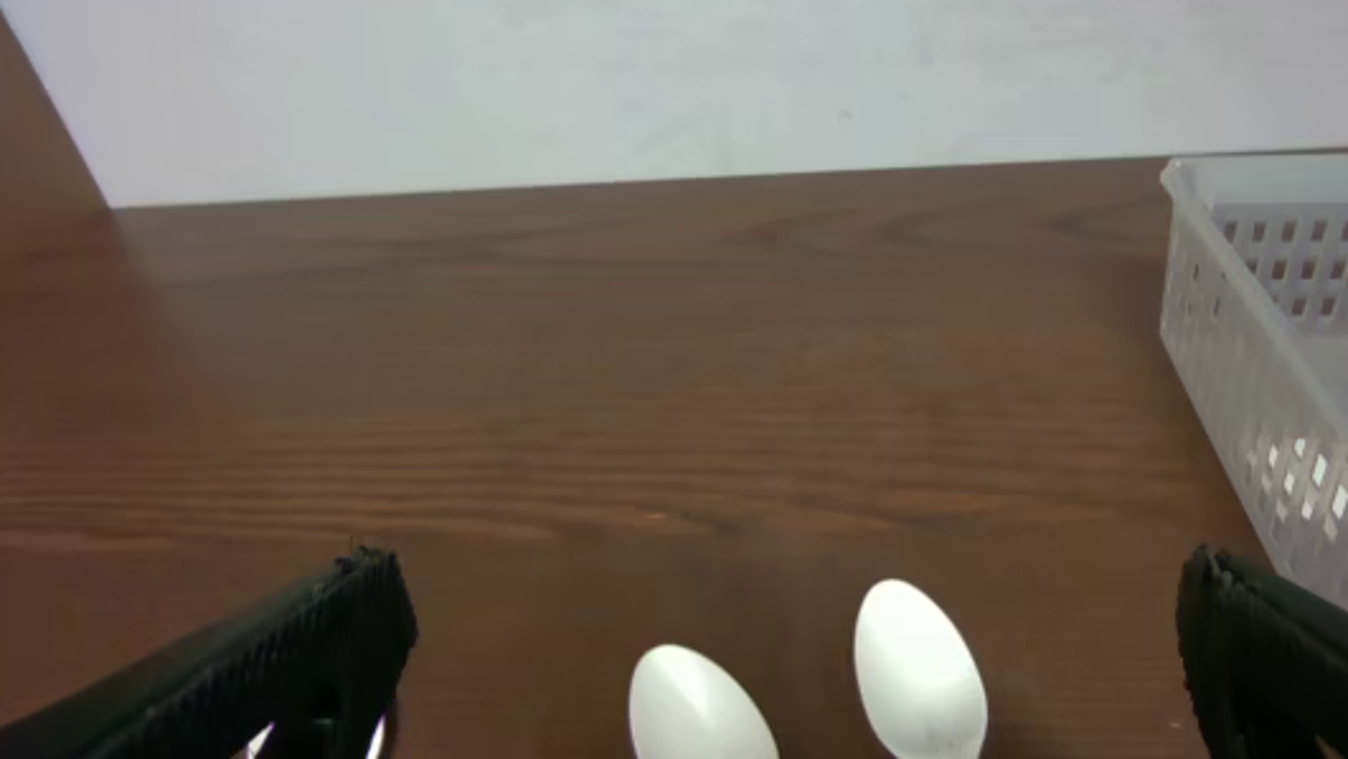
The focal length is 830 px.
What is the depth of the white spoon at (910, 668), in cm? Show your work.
Physical size ~ 3.7 cm
Edges: (856, 668), (976, 668)
Size in pixels = 976 - 856 = 120 px
Distance from the camera = focal length * physical size / size in pixels = 830 * 3.7 / 120 = 25.6 cm
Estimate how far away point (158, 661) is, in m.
0.066
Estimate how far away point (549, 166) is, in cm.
61.8
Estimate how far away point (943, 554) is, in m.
0.306
